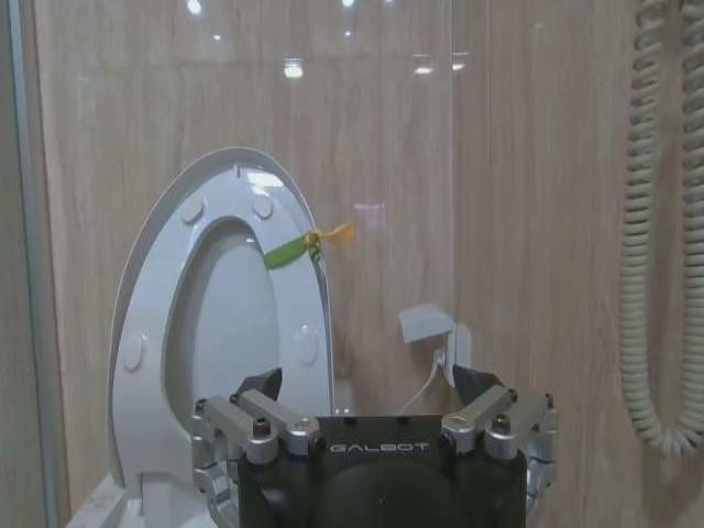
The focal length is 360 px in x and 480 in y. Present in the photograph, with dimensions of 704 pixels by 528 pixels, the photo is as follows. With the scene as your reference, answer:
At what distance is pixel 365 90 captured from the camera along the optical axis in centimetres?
90.3

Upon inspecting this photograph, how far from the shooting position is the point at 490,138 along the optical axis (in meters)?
0.675

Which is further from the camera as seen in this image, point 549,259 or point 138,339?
point 138,339

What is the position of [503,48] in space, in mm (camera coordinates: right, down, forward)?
(256, -290, 617)

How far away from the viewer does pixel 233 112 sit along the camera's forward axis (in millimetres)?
903

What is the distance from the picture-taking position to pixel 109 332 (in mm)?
930

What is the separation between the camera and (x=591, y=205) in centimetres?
39.8

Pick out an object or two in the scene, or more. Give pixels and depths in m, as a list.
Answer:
- lid (132, 331): 0.594 m

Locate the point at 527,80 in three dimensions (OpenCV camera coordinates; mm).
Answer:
(260, -217, 538)

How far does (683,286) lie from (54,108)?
4.097 ft

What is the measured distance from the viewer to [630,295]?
0.293 metres

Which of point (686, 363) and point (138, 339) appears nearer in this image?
point (686, 363)

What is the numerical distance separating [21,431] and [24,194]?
1.464 ft

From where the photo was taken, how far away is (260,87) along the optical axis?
0.898 meters

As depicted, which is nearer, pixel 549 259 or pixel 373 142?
pixel 549 259

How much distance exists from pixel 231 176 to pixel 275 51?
1.216 ft

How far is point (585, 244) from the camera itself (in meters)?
0.407

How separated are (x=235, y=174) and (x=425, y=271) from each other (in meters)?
0.515
